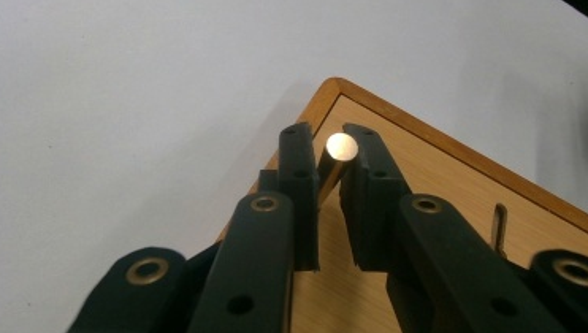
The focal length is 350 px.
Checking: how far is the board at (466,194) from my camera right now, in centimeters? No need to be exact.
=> roughly 13cm
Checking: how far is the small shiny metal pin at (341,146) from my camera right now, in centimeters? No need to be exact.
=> roughly 9cm
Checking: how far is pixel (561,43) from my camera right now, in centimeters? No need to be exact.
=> roughly 28cm
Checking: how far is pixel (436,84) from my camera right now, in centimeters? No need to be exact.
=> roughly 20cm
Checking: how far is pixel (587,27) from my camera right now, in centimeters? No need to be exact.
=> roughly 31cm
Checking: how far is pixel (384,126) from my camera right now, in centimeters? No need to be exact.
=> roughly 13cm
